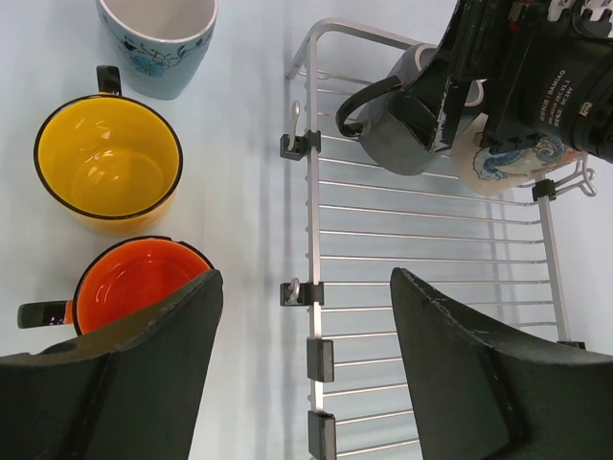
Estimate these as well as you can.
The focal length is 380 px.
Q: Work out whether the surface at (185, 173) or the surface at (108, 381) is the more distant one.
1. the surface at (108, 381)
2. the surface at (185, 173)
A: 2.
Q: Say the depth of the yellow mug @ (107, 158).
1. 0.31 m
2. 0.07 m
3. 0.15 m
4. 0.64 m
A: 1.
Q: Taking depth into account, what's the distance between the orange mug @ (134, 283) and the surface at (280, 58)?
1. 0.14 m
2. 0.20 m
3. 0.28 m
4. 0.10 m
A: 3.
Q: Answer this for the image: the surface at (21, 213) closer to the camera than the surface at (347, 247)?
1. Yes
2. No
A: 1.
